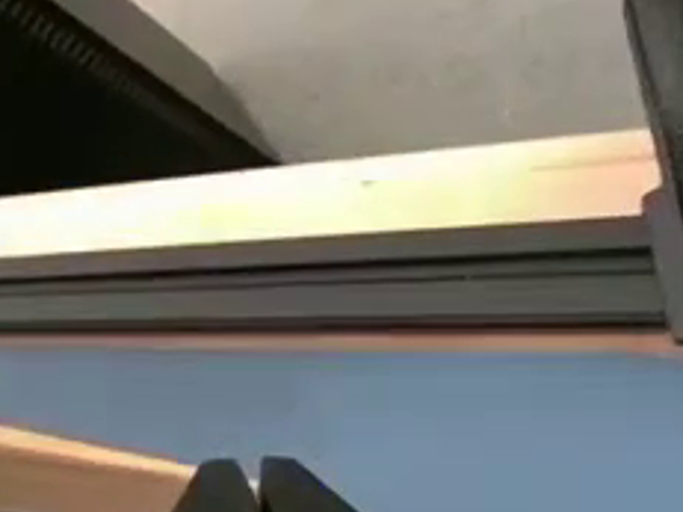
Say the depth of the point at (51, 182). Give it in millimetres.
969 mm.
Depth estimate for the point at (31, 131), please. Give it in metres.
0.906 m.
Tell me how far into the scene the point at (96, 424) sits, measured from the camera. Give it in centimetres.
25.1 cm.
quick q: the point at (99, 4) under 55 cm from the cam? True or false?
False.
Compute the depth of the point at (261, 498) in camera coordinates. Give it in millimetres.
91 mm.
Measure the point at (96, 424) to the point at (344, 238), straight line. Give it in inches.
3.4 in.
